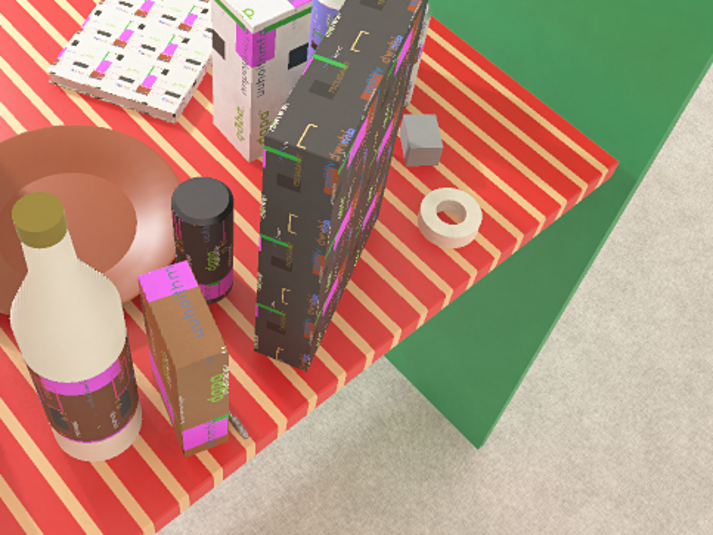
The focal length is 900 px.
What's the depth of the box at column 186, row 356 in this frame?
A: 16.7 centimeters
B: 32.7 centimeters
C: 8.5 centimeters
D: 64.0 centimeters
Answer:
D: 64.0 centimeters
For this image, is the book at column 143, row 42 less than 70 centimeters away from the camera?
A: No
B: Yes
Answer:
A: No
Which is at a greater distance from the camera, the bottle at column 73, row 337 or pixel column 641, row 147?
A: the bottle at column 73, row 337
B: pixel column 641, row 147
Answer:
B: pixel column 641, row 147
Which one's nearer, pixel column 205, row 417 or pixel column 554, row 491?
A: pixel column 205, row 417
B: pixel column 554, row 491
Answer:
A: pixel column 205, row 417
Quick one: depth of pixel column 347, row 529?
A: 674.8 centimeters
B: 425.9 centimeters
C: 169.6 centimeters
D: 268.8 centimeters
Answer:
C: 169.6 centimeters
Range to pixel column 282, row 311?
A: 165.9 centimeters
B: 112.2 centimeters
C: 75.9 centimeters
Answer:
C: 75.9 centimeters
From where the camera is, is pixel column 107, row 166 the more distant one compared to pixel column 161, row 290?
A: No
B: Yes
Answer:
B: Yes
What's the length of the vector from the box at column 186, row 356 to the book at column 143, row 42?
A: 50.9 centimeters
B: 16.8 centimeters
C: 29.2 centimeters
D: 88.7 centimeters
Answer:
A: 50.9 centimeters
